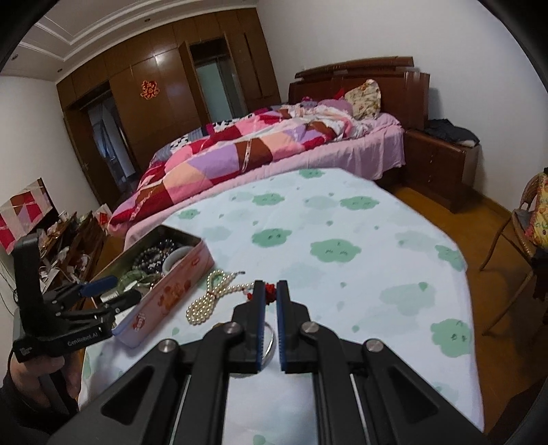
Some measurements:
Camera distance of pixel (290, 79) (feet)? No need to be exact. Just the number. 9
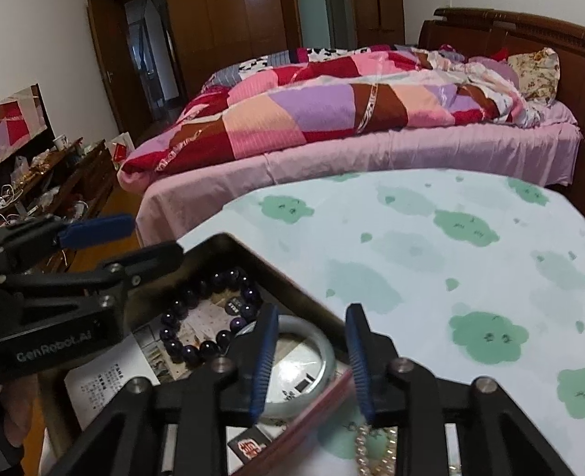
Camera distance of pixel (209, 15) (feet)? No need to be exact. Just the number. 7
